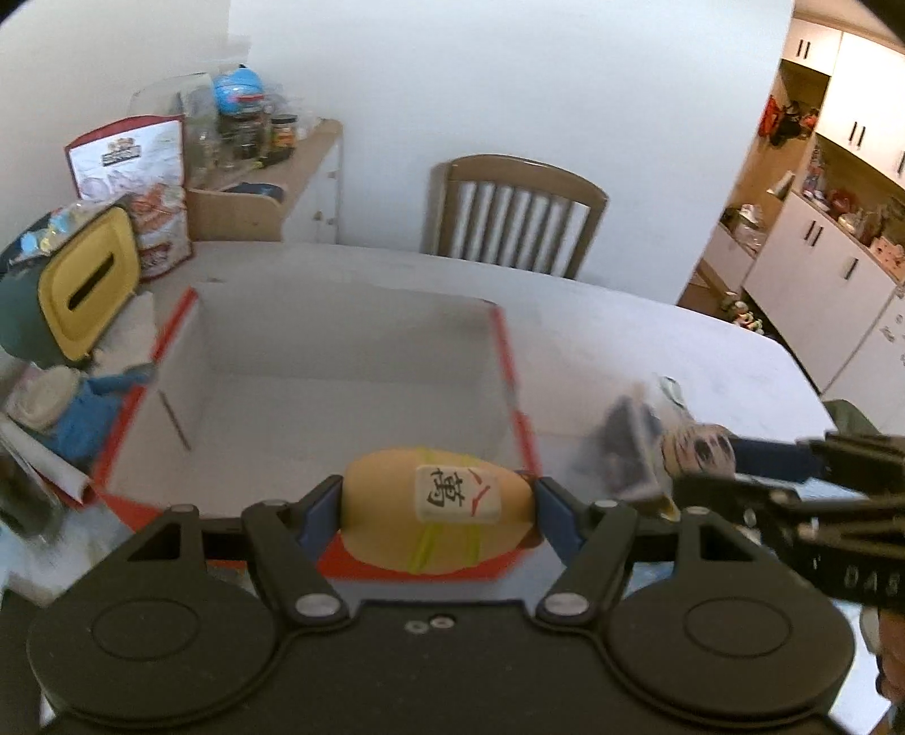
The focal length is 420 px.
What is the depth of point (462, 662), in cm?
4.9
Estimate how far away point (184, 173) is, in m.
0.428
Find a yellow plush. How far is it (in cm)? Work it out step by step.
Position in the image: (419, 511)
Endpoints: (342, 505), (534, 518)
Span in pixels = sqrt((534 - 342)^2 + (518 - 505)^2) = 192 px
True span ≈ 6.3 cm
Depth = focal length * true span / span in pixels = 420 * 6.3 / 192 = 13.8 cm
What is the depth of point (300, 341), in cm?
38.3
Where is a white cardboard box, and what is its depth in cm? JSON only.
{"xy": [281, 381], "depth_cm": 40.5}
